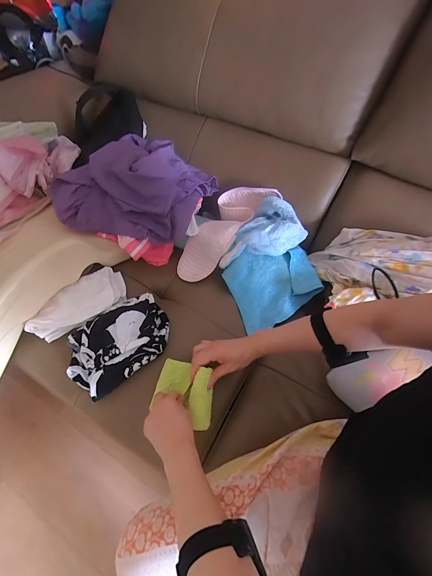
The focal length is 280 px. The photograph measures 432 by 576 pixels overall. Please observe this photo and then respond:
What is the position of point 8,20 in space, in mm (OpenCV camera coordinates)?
(-638, -822, 854)

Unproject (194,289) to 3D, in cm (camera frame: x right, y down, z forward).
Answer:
(-4.9, 0.3, 64.9)

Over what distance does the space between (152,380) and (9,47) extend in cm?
117.6

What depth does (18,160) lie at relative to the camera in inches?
24.76

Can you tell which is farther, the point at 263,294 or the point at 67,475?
the point at 67,475

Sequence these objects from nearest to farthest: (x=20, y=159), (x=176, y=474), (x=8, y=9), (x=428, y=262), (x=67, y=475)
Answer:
(x=176, y=474) → (x=428, y=262) → (x=20, y=159) → (x=67, y=475) → (x=8, y=9)

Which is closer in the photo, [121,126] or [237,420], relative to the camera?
[237,420]

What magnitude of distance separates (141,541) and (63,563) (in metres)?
0.51

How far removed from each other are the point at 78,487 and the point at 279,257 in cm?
80.2

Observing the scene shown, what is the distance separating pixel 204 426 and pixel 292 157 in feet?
2.09

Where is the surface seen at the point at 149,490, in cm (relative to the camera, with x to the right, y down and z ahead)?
(-18.4, 56.2, 77.0)

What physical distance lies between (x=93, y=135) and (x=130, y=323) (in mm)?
597

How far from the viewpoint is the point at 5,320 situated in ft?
1.66

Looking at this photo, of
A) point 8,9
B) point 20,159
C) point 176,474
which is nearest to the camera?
point 176,474

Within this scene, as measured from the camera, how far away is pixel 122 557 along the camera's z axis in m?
0.38

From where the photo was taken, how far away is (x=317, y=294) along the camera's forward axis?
629 millimetres

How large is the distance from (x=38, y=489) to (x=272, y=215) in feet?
3.07

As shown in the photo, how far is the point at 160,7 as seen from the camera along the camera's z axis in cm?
67.8

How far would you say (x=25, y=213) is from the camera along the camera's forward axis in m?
0.66

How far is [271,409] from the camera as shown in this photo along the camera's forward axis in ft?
1.85

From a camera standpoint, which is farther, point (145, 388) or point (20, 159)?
point (20, 159)

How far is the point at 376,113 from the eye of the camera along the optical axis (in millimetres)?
631

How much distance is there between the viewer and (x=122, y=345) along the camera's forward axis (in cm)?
52.0
